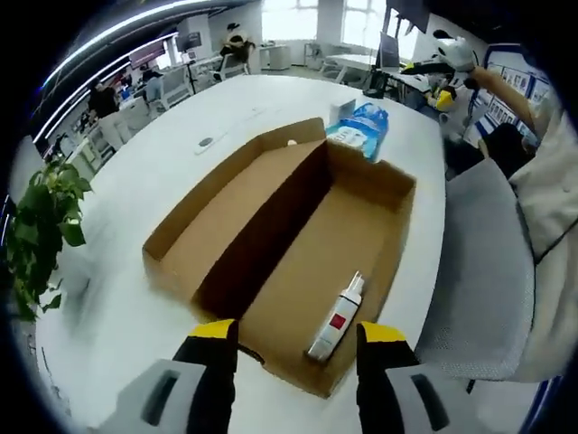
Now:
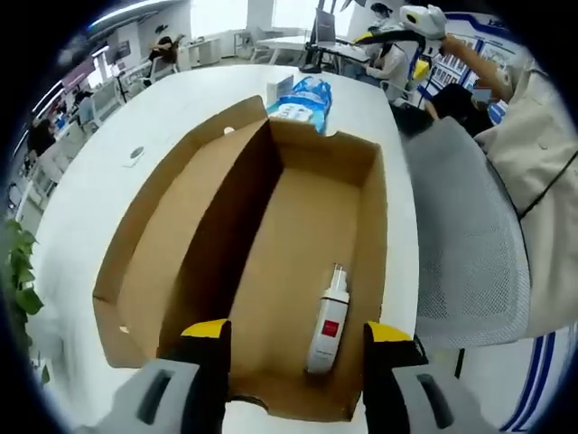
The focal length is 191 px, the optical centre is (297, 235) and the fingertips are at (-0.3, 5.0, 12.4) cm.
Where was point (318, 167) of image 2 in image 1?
[361, 189]
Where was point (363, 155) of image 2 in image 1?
[400, 185]
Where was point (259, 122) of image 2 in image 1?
[318, 142]
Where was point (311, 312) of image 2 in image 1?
[326, 306]
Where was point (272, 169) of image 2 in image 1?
[322, 183]
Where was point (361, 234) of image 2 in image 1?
[384, 251]
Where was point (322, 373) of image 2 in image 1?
[321, 359]
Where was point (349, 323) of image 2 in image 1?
[354, 321]
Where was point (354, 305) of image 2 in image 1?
[362, 308]
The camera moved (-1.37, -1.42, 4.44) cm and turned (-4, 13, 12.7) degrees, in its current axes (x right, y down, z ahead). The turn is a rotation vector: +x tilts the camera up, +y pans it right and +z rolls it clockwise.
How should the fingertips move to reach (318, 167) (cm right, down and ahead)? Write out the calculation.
In image 1: (361, 189)
Lens distortion: too large to triangulate
Depth by eye ≈ 27.2 cm
Right of the camera ≈ 3.0 cm
Down from the camera ≈ -10.1 cm
From the fingertips = (right, down, depth) - fingertips = (3.0, -10.1, 27.2) - (-0.3, 5.0, 12.4) = (3.3, -15.1, 14.8) cm
Between the fingers? no
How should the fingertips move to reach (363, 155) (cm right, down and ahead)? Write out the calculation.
In image 1: (400, 185)
Lens distortion: too large to triangulate
Depth by eye ≈ 22.9 cm
Right of the camera ≈ 8.8 cm
Down from the camera ≈ -10.8 cm
From the fingertips = (right, down, depth) - fingertips = (8.8, -10.8, 22.9) - (-0.3, 5.0, 12.4) = (9.1, -15.8, 10.5) cm
Between the fingers? no
